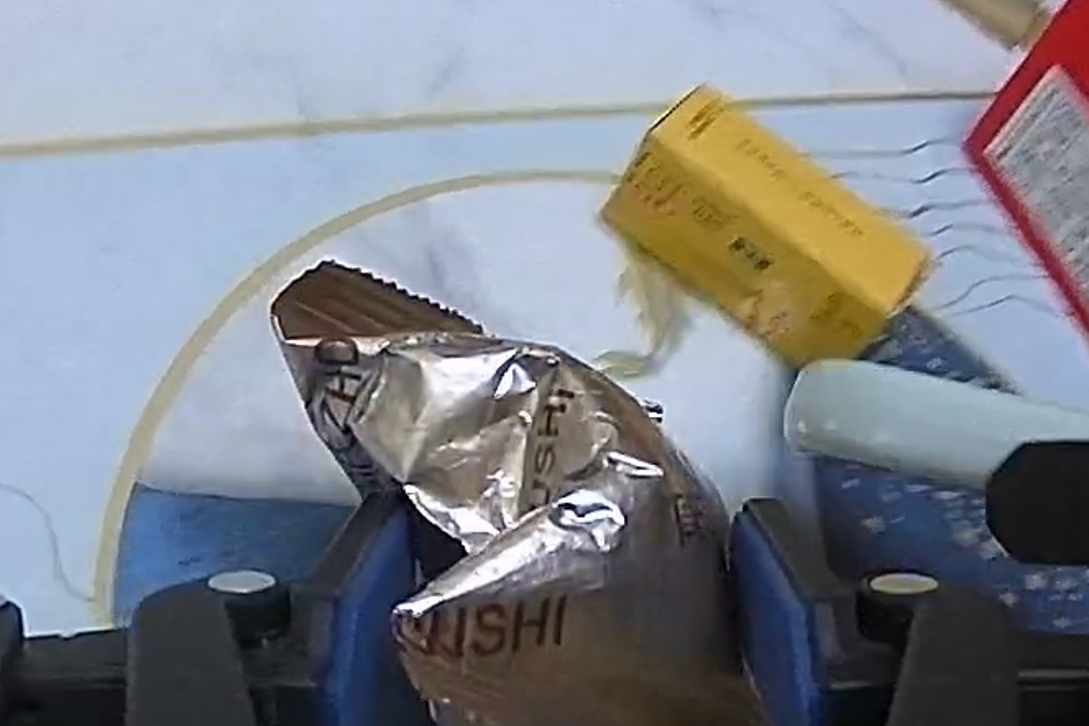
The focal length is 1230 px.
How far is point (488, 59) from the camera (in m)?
0.328
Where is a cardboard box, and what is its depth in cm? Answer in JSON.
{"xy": [808, 266], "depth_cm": 27.5}
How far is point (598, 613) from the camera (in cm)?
13.4
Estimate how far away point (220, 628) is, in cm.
9.5
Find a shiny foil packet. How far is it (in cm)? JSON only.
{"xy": [580, 629], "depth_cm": 13.3}
